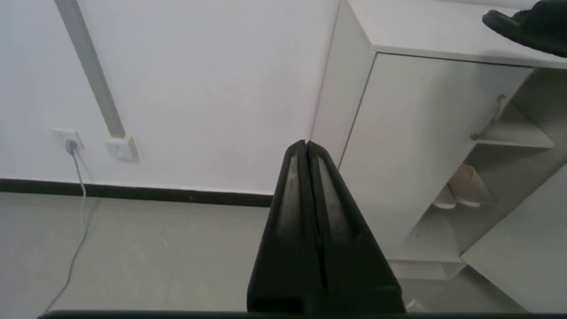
The scene depth at point (291,120) is 78.6 centimetres.
Between point (22,273) and point (563,235), the lens is nearest to point (563,235).
The straight-line distance between point (291,120) and point (563,235) is 66.7 centimetres.
The depth offset of point (474,255) relative to point (78,38) is 17.5 centimetres.
The scene depth at point (201,203) is 101.9 centimetres.
